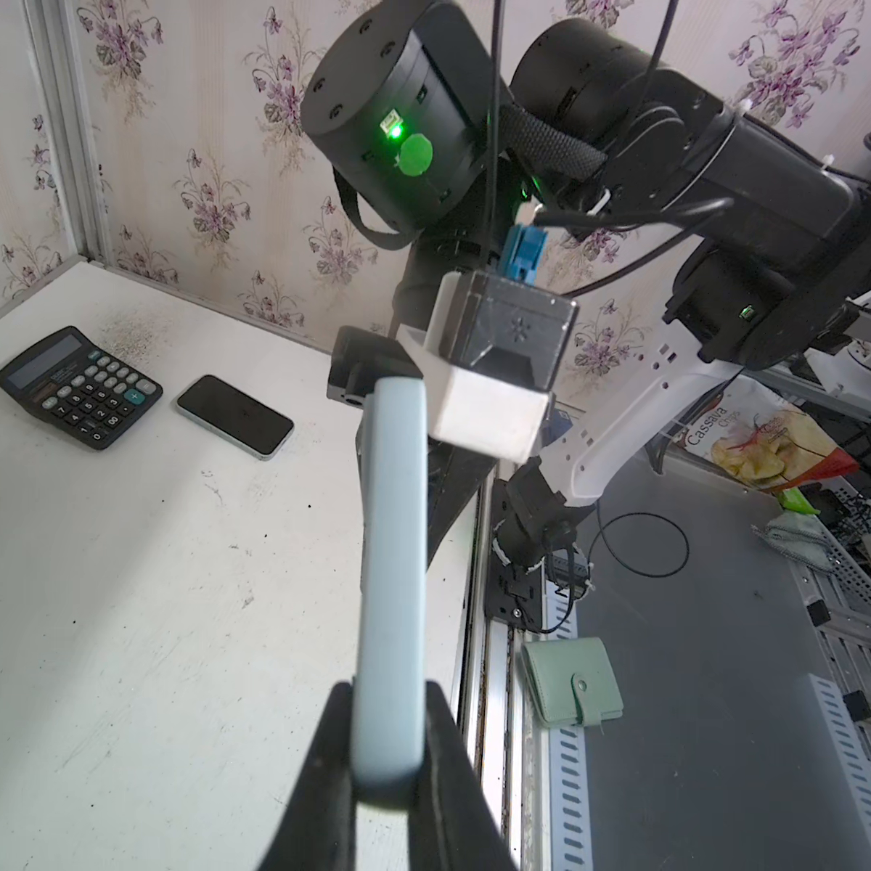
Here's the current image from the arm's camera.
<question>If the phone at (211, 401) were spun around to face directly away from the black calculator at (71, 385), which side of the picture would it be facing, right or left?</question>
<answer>Right</answer>
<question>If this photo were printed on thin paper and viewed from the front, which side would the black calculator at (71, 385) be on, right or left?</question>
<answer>Left</answer>
